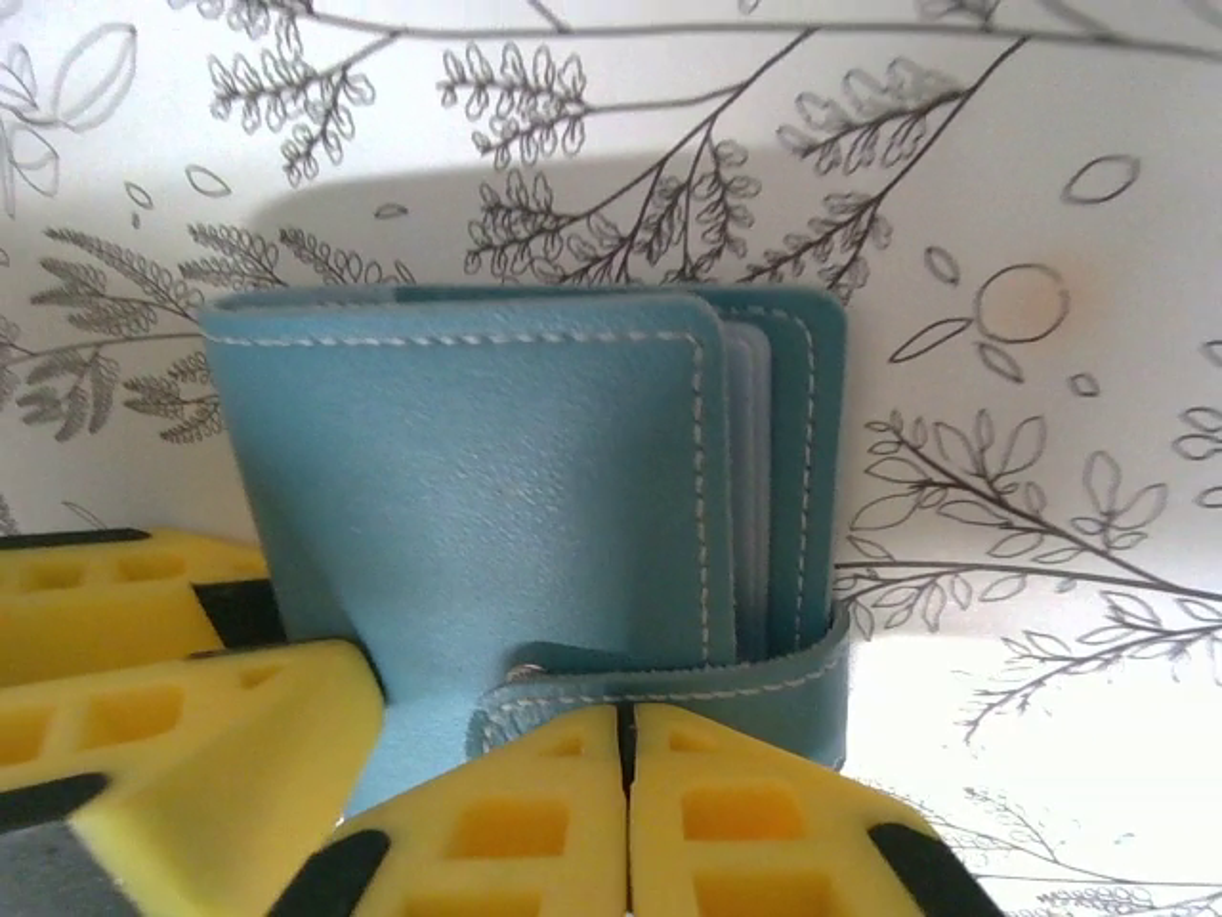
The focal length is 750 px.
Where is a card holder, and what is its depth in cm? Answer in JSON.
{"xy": [558, 486], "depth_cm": 8.5}
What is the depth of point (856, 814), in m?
0.064
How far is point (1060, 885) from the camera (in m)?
0.111
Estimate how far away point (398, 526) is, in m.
0.094
